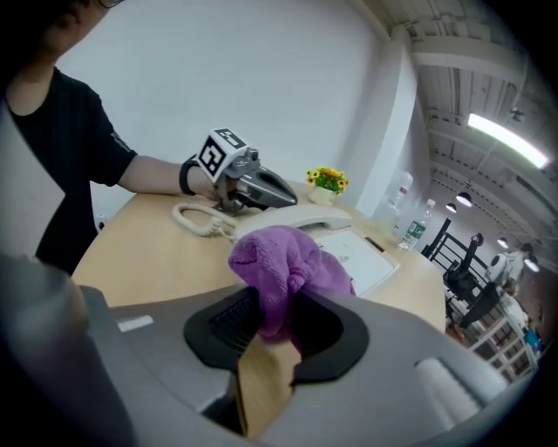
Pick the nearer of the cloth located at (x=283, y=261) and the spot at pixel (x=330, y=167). cloth located at (x=283, y=261)
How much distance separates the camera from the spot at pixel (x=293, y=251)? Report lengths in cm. 9.8
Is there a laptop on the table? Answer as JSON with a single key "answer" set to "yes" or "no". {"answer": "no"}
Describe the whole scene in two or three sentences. A gripper with black jaws holds a purple cloth over a light wooden table. On the table are a white corded phone, a pot of yellow flowers, clear bottles and a white board or sheet, and a person in a black shirt reaches in from the left with a hand-held device that has a patterned marker cube on it. Behind the table are a white wall and a large room with ceiling lights and some equipment.
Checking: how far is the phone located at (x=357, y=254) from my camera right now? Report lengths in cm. 17.0
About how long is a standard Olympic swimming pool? 50 metres
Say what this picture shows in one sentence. A gripper holds a purple cloth at a wooden table while a person in a black shirt works with another hand-held device nearby.
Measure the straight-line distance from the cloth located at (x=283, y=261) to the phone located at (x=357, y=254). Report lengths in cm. 13.7
